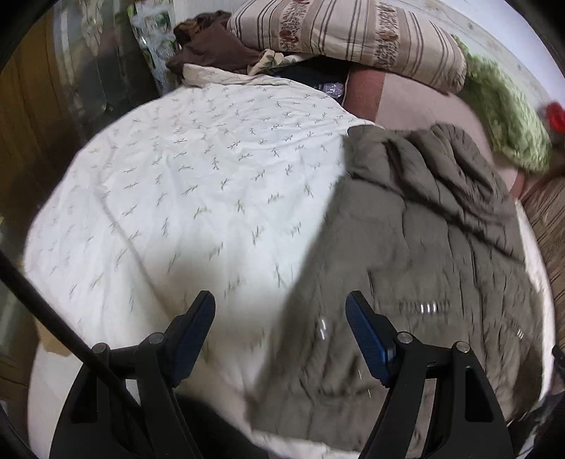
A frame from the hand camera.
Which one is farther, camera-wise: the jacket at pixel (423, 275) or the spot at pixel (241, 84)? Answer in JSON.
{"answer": "spot at pixel (241, 84)"}
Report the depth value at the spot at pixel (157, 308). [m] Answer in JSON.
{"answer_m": 0.179}
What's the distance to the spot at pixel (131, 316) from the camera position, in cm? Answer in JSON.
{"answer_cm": 17.0}
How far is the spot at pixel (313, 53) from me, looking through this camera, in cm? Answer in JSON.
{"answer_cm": 48.4}
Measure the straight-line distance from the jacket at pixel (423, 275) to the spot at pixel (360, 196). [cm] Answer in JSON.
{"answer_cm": 13.5}
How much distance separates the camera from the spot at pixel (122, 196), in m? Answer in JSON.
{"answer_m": 0.265}
